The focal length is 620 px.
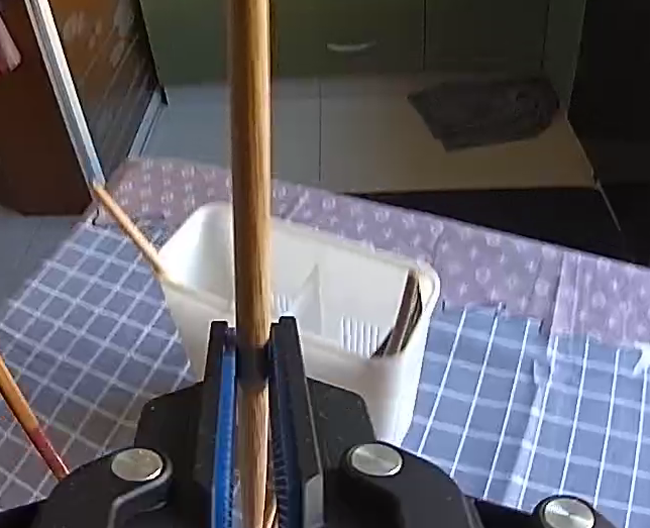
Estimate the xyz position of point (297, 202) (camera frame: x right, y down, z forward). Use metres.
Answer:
(-0.026, -0.058, 0.588)

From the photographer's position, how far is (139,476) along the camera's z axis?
0.08 meters

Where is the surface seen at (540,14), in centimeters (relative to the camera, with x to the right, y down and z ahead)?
(69.2, -74.9, 174.7)

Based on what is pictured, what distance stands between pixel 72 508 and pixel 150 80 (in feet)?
6.67

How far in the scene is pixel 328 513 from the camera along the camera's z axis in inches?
3.15

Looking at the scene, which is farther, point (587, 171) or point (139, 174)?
point (587, 171)

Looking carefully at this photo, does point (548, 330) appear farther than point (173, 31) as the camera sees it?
No

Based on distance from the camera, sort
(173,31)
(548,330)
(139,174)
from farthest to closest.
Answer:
(173,31)
(139,174)
(548,330)

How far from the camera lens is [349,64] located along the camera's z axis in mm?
1903

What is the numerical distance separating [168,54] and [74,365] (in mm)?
1631

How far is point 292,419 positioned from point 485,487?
338 mm

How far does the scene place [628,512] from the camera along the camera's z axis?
362mm

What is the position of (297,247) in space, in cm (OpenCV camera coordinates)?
(-1.5, -0.9, 34.6)

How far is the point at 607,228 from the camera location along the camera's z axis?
1489 millimetres

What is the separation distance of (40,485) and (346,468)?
0.40 metres

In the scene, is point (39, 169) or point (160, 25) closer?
point (39, 169)

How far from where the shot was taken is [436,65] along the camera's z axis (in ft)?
6.24

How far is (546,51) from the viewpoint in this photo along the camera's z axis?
72.66 inches

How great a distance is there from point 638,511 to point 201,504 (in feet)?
1.28

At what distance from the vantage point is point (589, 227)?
149.5 centimetres

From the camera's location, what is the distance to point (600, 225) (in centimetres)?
149.6

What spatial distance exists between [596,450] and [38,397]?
0.42 m

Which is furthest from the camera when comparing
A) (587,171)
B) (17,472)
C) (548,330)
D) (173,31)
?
(173,31)
